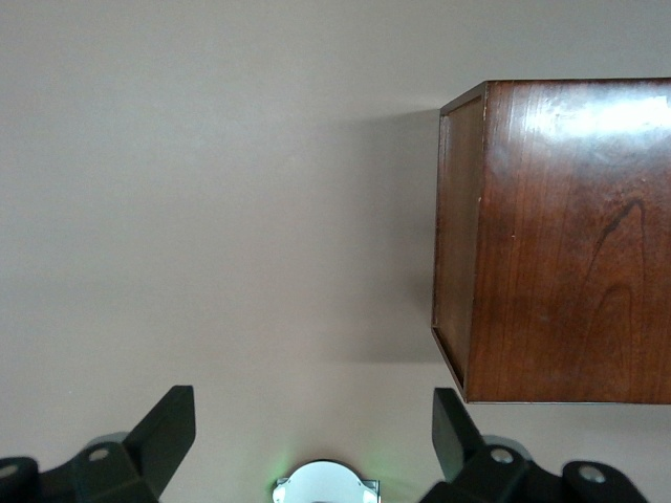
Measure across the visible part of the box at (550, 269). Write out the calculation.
Physical size ~ 33.8 cm
Edges: (550, 81), (550, 401)
Apparent size = 401 - 81 = 320 px
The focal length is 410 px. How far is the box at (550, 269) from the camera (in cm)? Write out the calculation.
Depth = focal length * physical size / apparent size = 410 * 33.8 / 320 = 43.3 cm
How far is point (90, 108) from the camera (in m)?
0.607
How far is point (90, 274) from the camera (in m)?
0.665
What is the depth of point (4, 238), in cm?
65.6
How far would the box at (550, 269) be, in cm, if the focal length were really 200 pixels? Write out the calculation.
Depth = focal length * physical size / apparent size = 200 * 33.8 / 320 = 21.1 cm
